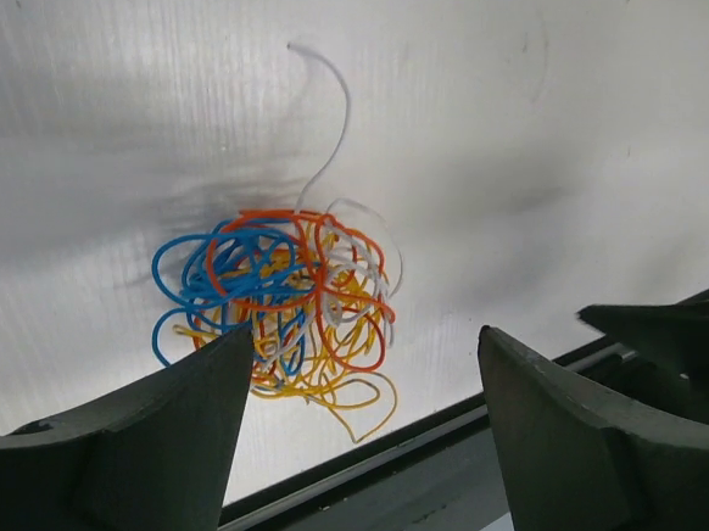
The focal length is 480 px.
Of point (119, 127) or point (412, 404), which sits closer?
point (119, 127)

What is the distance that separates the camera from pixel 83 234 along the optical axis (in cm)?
17.2

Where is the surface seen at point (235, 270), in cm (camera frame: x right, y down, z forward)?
(-4.9, 0.2, 19.8)

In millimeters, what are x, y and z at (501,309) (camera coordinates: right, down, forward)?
(100, 30, 323)

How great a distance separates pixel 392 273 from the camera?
25.8 cm

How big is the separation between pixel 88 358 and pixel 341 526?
0.689 ft

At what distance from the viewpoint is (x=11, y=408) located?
0.592 feet

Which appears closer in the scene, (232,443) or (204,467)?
(204,467)

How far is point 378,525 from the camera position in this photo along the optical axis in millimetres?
335

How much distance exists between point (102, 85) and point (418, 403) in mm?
249

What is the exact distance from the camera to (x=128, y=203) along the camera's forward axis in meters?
0.176

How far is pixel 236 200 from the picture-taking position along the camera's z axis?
197 mm

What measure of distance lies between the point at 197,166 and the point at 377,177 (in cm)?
8.3

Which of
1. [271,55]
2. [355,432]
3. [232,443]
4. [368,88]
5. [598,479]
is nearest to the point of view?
[598,479]

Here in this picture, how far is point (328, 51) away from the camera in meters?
0.194

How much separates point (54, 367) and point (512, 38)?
0.834 ft

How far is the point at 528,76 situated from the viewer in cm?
25.6

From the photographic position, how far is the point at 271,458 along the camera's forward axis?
10.29 inches

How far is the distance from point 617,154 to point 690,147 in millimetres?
105

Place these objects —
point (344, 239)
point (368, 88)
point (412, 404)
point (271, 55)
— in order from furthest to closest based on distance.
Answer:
point (412, 404) > point (344, 239) > point (368, 88) > point (271, 55)

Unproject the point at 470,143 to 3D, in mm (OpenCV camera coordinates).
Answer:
(61, -64, 252)

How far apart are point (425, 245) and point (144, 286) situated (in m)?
0.143

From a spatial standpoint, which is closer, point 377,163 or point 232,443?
point 232,443
